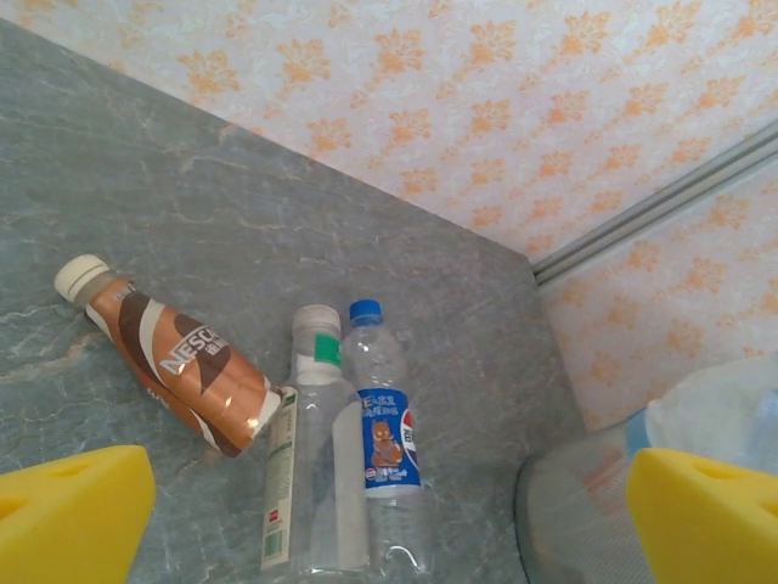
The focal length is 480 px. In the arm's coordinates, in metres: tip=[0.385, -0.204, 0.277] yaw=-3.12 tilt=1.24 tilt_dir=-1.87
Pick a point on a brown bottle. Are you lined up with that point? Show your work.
Brown bottle: at (182, 365)
Spot straight below the gripper: below the image
Error right in the image ≈ 0.011 m
Error up in the image ≈ 0.115 m
Image right, in the arm's axes = (cos(yaw), sin(yaw)) = (cos(-3.12), sin(-3.12)) = (-1.000, -0.022)
Image up, in the arm's axes = (-sin(yaw), cos(yaw)) = (0.022, -1.000)
Move = error right × image right + error up × image up = 0.011 × (-1.000, -0.022) + 0.115 × (0.022, -1.000) = (-0.008, -0.115) m
Target = tip + move = (0.385, -0.204) + (-0.008, -0.115) = (0.377, -0.319) m
Distance to move = √((-0.008)² + (-0.115)²) = 0.115 m
Lined up (within 0.02 m)? 0.115 ≥ 0.02, so no
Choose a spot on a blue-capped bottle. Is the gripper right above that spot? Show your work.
Blue-capped bottle: at (383, 444)
Spot straight below the gripper: below the image
Error right in the image ≈ 0.173 m
Error up in the image ≈ 0.105 m
Image right, in the arm's axes = (cos(yaw), sin(yaw)) = (cos(-3.12), sin(-3.12)) = (-1.000, -0.022)
Image up, in the arm's axes = (-sin(yaw), cos(yaw)) = (0.022, -1.000)
Move = error right × image right + error up × image up = 0.173 × (-1.000, -0.022) + 0.105 × (0.022, -1.000) = (-0.171, -0.109) m
Target = tip + move = (0.385, -0.204) + (-0.171, -0.109) = (0.214, -0.313) m
Distance to move = √((-0.171)² + (-0.109)²) = 0.203 m
Lined up (within 0.02 m)? 0.203 ≥ 0.02, so no
